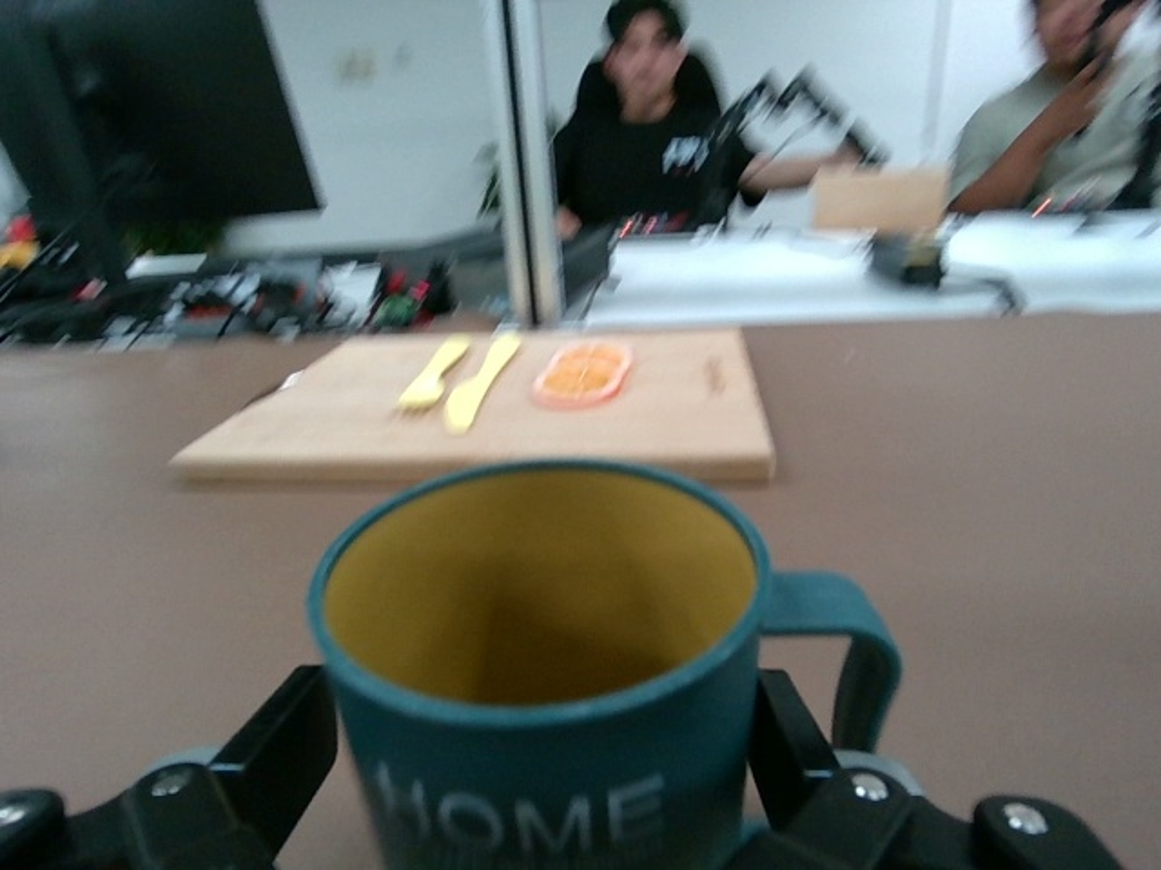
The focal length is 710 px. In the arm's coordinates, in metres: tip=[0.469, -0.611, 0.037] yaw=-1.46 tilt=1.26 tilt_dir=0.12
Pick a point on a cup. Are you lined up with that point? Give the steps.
Cup: pixel (545, 724)
Going straight down, the gripper lands at: (557, 833)
Offset right in the picture ≈ 0.008 m
Offset up in the picture ≈ -0.056 m (measured parallel to the ground, though from here the point appears above the landing spot)
Picture right, in the arm's axes = (cos(yaw), sin(yaw)) = (cos(-1.46), sin(-1.46)) = (0.111, -0.994)
Picture up, in the arm's axes = (-sin(yaw), cos(yaw)) = (0.994, 0.111)
Move = offset right * picture right + offset up * picture up = 0.008 * (0.111, -0.994) + (-0.056) * (0.994, 0.111) = (-0.055, -0.014) m
Goal = tip + move = (0.469, -0.611) + (-0.055, -0.014) = (0.414, -0.625) m
Length of the move = sqrt((-0.055)^2 + (-0.014)^2) = 0.057 m
Lined up (within 0.02 m)? 0.057 >= 0.02, so no
